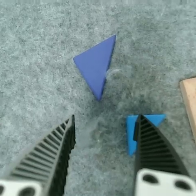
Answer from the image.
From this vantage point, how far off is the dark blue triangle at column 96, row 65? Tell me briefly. Depth: 17.3 cm.
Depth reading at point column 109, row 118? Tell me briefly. It's about 17.1 cm away.
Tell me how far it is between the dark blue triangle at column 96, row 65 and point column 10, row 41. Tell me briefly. Estimated: 9.4 cm.
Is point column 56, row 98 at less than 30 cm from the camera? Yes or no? Yes
